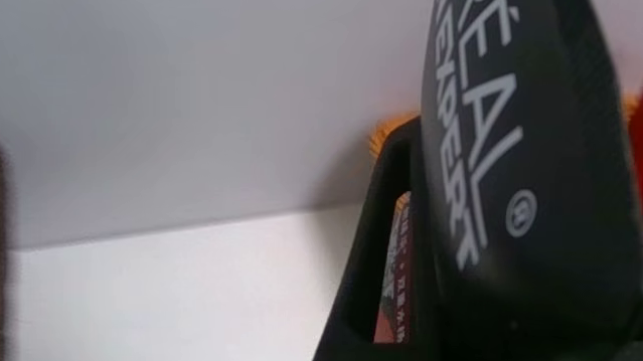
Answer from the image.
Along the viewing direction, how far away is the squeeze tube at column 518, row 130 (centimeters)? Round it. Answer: I'd estimate 6 cm.
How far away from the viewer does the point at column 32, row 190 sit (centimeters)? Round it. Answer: Around 42 cm.
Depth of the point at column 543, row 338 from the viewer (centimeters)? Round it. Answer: Roughly 6 cm from the viewpoint.
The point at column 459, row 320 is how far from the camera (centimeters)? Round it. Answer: Around 7 cm.
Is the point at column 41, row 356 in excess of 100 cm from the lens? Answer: no
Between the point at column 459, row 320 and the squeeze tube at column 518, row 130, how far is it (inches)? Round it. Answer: It comes to 1 in.
